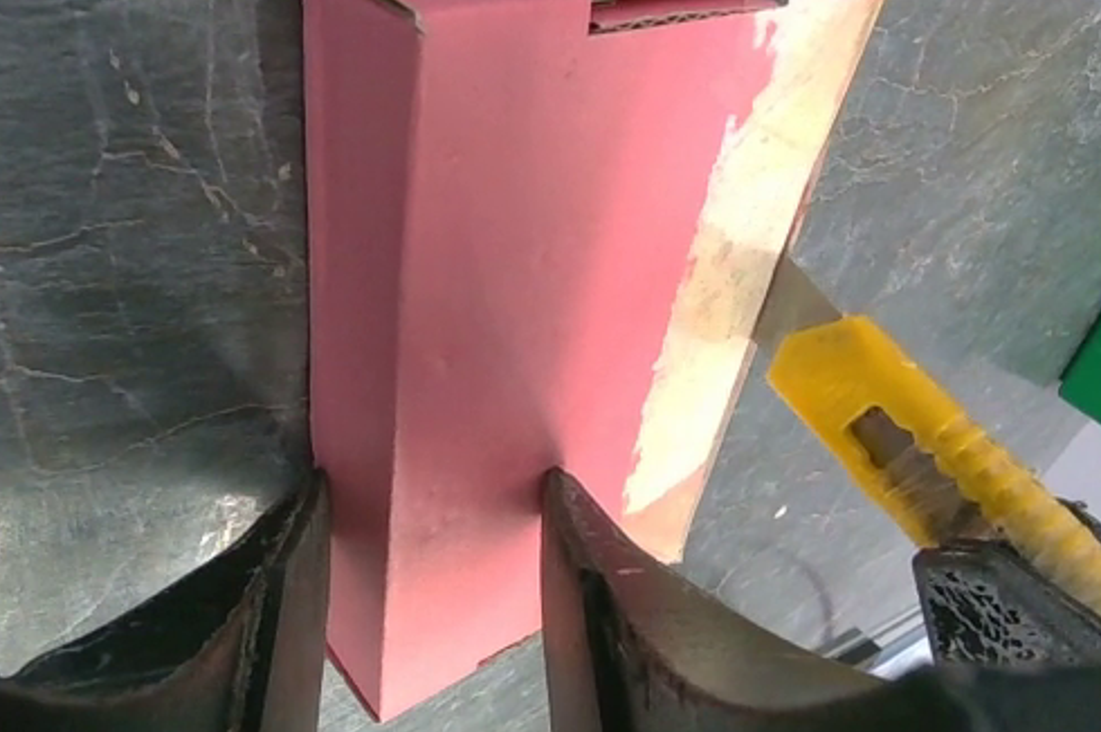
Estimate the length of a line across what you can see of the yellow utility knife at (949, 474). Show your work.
True size ~ 1.9 cm
Opposite edges: (901, 525), (986, 436)
Size in the image = sqrt((986 - 901)**2 + (525 - 436)**2) = 123 px
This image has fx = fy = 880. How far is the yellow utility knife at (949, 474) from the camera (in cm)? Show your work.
Depth = focal length * true size / size in the image = 880 * 1.9 / 123 = 13.6 cm
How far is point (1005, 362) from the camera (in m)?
0.389
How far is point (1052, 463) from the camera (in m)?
0.650
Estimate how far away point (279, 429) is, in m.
0.140
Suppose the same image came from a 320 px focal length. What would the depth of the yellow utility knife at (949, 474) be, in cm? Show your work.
Depth = focal length * true size / size in the image = 320 * 1.9 / 123 = 4.9 cm
